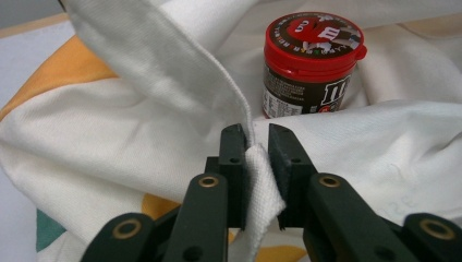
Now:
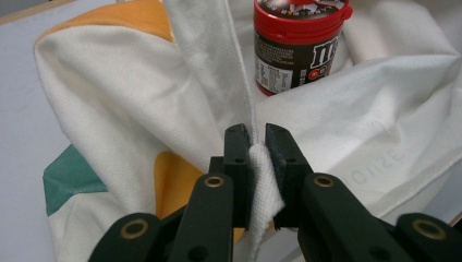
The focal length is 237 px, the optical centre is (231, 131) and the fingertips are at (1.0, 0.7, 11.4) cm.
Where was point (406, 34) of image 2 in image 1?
[429, 78]
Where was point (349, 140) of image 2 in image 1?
[361, 180]
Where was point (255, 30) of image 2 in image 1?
[266, 64]
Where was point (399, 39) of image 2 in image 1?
[420, 83]
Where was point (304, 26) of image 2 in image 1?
[317, 64]
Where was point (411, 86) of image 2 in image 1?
[429, 132]
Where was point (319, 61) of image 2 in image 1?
[330, 98]
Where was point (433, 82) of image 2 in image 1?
[454, 131]
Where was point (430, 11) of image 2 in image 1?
[452, 59]
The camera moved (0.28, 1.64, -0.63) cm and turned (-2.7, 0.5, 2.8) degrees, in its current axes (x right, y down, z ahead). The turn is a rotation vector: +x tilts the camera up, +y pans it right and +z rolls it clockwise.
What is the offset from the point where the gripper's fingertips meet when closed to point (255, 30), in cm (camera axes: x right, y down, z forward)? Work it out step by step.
In image 1: (266, 64)
Lens distortion: small
Corrected for the turn = (266, 64) rotated by (2.7, -0.5, -2.8) degrees = (261, 50)
Shift in y = 50 - 30 = 20 px
Pixels from centre = 50 - 131 = -81 px
Depth = (focal length * move down - pixels from centre * move ahead) / shift = (237 * 1.64 - (-81) * (-0.63)) / 20 = (388.68 - 51.03) / 20 = 337.65 / 20 = 16.9 cm
Right of the camera = (x - centre x) * depth / focal length = (255 - 231) * 16.9 / 237 = 1.7 cm
Down from the camera = (y - centre y) * depth / focal length = (30 - 131) * 16.9 / 237 = -7.2 cm
Offset = (right, down, depth) - fingertips = (1.7, -7.2, 16.9) - (1.0, 0.7, 11.4) = (0.7, -7.9, 5.5) cm
Between the fingers? no
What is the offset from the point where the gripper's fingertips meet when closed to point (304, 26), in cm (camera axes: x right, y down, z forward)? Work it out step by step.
In image 1: (317, 64)
Lens distortion: small
Corrected for the turn = (317, 64) rotated by (2.7, -0.5, -2.8) degrees = (312, 48)
Shift in y = 48 - 26 = 22 px
Pixels from centre = 48 - 131 = -83 px
Depth = (focal length * move down - pixels from centre * move ahead) / shift = (237 * 1.64 - (-83) * (-0.63)) / 22 = (388.68 - 52.29) / 22 = 336.39 / 22 = 15.3 cm
Right of the camera = (x - centre x) * depth / focal length = (304 - 231) * 15.3 / 237 = 4.7 cm
Down from the camera = (y - centre y) * depth / focal length = (26 - 131) * 15.3 / 237 = -6.8 cm
Offset = (right, down, depth) - fingertips = (4.7, -6.8, 15.3) - (1.0, 0.7, 11.4) = (3.7, -7.5, 3.9) cm
Between the fingers? no
